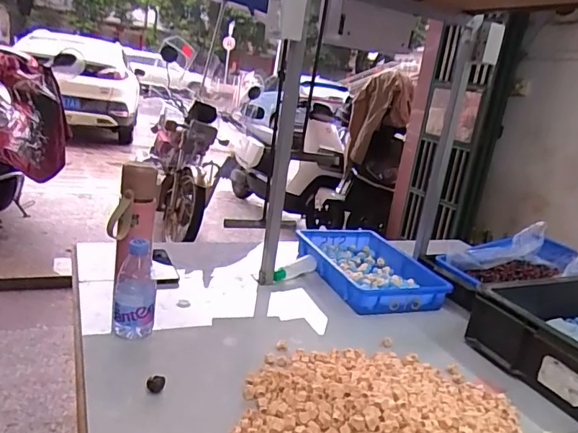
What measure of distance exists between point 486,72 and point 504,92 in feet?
1.203

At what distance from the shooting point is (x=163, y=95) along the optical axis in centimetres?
280.9

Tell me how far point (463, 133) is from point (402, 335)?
1.818m

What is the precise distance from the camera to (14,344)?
1.811 metres

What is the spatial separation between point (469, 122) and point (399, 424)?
7.645 feet

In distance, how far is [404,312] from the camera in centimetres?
103.5

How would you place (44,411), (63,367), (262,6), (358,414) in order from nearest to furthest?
(358,414) < (44,411) < (63,367) < (262,6)

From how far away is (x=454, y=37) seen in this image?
2407 mm

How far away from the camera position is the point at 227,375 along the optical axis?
71.3 cm

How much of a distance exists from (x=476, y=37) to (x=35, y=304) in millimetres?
2032

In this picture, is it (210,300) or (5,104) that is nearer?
(210,300)

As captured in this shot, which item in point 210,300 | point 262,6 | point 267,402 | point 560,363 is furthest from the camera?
point 262,6

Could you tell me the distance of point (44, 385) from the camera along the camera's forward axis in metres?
1.639

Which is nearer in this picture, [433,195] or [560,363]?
[560,363]

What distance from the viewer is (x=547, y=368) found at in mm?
774

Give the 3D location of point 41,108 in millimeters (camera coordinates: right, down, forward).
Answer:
(-1292, -562, 2511)

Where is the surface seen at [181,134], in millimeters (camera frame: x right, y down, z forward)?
(-613, -468, 2738)

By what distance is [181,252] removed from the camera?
1120 mm

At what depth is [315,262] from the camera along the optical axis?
1129 mm

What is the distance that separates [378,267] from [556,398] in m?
0.488

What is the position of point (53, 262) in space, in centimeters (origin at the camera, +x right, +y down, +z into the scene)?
(-121.6, 23.7, 248.5)

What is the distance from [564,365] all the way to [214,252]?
2.415 feet

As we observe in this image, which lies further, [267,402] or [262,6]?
[262,6]
